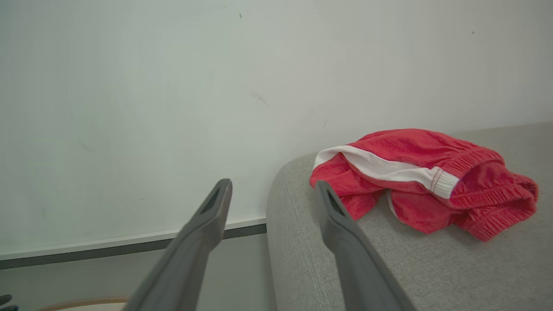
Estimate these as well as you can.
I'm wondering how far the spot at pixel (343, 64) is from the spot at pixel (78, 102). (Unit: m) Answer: 0.593
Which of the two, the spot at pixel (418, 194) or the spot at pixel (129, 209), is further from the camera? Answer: spot at pixel (129, 209)
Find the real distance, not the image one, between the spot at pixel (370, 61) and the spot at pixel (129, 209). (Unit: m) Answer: 0.743
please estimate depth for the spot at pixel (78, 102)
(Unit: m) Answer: 0.436
